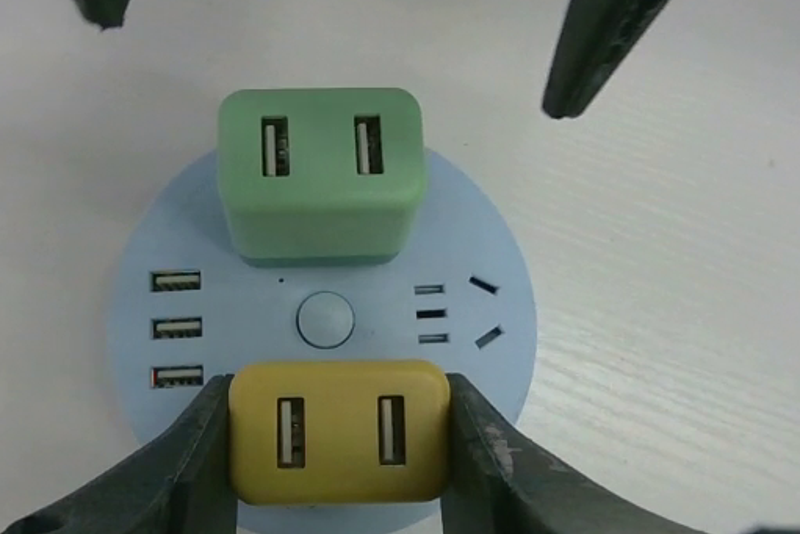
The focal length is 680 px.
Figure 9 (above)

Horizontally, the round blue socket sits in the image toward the left.
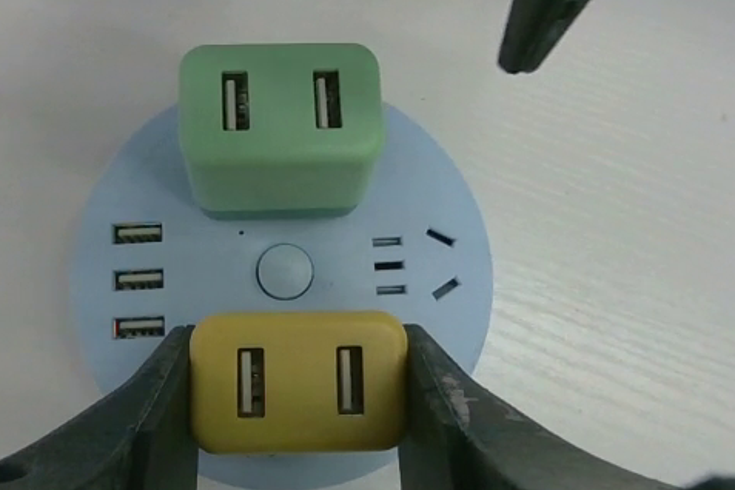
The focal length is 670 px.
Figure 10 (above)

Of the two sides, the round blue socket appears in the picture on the left.
